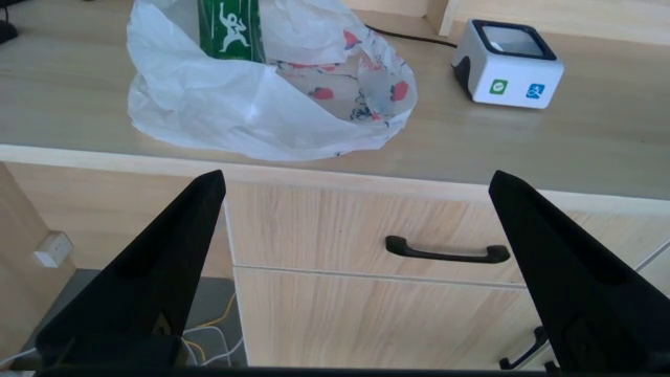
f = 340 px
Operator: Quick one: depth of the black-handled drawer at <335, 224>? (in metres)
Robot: That's 0.331 m.
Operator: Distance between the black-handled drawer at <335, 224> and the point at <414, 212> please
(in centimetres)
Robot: It comes to 7.5 cm.
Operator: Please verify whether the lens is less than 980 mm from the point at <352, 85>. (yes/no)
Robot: Yes
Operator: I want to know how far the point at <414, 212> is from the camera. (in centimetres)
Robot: 31.9 cm.
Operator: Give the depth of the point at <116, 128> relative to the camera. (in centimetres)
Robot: It's 30.0 cm away.
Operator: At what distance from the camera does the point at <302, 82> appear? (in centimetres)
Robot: I'd estimate 39.7 cm.
